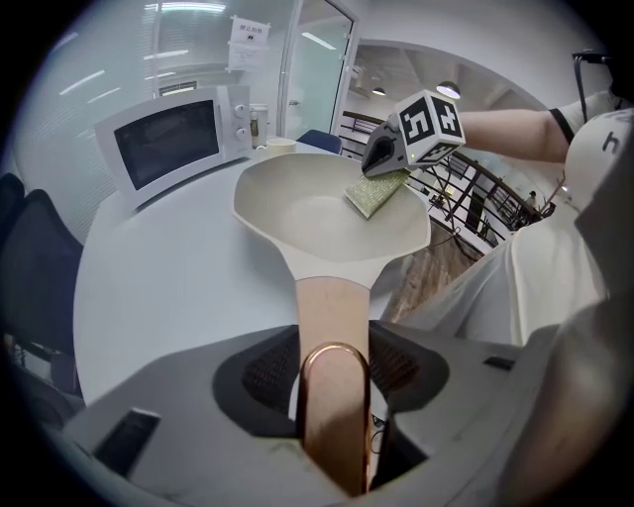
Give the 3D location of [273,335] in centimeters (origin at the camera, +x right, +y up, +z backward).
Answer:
(-3.3, -5.5, -8.4)

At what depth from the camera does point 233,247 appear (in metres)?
0.225

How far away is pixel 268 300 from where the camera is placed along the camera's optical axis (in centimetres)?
18.1

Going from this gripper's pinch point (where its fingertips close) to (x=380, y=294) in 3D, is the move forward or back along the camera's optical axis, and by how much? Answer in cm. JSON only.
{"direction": "forward", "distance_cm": 9.2}

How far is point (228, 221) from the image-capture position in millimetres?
260

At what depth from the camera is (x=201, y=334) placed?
0.136 metres

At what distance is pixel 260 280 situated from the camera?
0.197 m

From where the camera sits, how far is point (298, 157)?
0.963 feet

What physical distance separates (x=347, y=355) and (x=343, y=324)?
2.2 centimetres

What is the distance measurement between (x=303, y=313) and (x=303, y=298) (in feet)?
0.035

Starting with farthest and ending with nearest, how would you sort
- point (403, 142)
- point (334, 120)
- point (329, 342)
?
point (334, 120) > point (403, 142) > point (329, 342)

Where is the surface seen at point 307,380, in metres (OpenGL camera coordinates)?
(-0.011, -0.085, -0.078)

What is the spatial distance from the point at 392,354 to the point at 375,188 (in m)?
0.283

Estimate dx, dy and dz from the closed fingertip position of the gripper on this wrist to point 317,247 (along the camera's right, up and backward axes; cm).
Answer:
(-2.2, 5.7, -14.9)

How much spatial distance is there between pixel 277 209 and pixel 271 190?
0.134 feet

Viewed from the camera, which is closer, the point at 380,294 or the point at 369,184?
the point at 380,294

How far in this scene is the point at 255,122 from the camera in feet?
1.499

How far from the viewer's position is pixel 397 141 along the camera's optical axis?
0.646 ft

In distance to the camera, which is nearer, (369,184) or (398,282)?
(398,282)

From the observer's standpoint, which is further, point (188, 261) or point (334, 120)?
point (334, 120)

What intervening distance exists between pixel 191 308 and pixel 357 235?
29.5cm

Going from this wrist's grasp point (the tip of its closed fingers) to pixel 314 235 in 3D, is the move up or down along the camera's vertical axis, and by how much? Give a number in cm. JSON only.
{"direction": "up", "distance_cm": 8.0}

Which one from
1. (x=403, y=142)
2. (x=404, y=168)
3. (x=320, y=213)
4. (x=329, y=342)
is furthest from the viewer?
(x=320, y=213)

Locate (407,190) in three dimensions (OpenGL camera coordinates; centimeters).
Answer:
(15.8, 11.3, -25.5)

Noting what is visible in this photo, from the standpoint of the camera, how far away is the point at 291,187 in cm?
31.1

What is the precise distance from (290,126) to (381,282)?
1.906m

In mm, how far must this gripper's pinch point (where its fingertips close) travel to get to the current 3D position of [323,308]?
17
